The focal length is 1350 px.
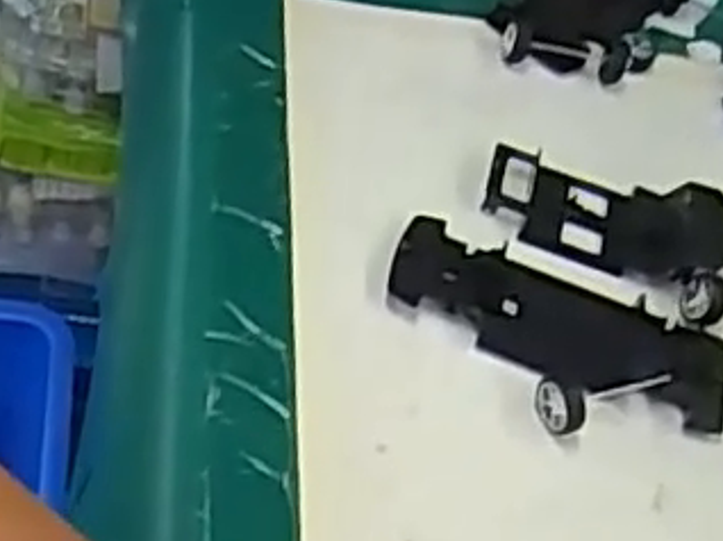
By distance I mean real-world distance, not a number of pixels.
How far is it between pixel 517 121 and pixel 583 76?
0.176 ft

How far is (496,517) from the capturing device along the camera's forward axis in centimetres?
44.2

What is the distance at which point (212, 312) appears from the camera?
0.463 meters

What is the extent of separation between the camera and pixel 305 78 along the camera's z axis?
55.7 cm

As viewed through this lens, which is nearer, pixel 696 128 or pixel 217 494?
pixel 217 494

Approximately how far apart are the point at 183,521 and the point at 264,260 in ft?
0.319

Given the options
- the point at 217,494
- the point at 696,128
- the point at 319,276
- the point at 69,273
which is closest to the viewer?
the point at 217,494

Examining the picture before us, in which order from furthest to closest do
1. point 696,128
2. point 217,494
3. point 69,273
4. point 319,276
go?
1. point 69,273
2. point 696,128
3. point 319,276
4. point 217,494

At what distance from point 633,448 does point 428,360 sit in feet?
0.246

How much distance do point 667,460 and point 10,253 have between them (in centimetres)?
67.7

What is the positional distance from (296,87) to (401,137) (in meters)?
0.048

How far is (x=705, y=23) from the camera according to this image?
65.9 centimetres

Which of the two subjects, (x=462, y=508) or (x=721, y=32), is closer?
(x=462, y=508)

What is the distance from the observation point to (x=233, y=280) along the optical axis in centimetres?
47.0

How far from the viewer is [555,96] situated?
593 mm

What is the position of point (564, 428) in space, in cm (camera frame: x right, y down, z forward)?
(6.7, 5.3, 46.6)

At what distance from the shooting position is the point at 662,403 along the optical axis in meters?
0.488

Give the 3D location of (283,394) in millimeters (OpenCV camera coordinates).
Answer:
(-26, 41, 448)

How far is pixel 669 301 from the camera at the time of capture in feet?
1.686

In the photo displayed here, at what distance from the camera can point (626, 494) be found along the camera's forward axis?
464 mm

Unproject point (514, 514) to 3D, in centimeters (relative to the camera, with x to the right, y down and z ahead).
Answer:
(4.8, 7.8, 44.4)

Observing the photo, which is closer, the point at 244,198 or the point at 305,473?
the point at 305,473

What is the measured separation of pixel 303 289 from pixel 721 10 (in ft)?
1.000
